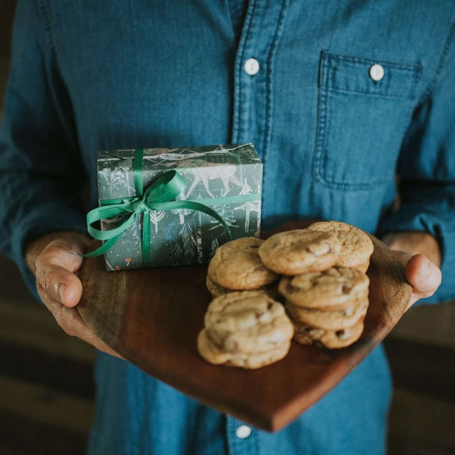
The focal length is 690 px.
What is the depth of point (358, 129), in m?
0.759
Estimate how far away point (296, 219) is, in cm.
77.6
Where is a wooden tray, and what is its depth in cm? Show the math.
Location: (177, 323)
Opposite edges: (82, 316), (371, 350)
Span in pixels = √((371 − 82)² + (350 − 316)²) = 291 px
Physical span ≈ 25.4 cm
Distance from the camera = focal length × physical span / span in pixels = 690 × 25.4 / 291 = 60.2 cm
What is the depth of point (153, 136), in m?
0.750
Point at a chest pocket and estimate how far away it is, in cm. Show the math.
Location: (362, 119)
Opposite edges: (346, 188), (375, 61)
Span in pixels = √((375 − 346)² + (188 − 61)²) = 130 px
Physical span ≈ 14.4 cm
Distance from the camera = focal length × physical span / span in pixels = 690 × 14.4 / 130 = 76.4 cm
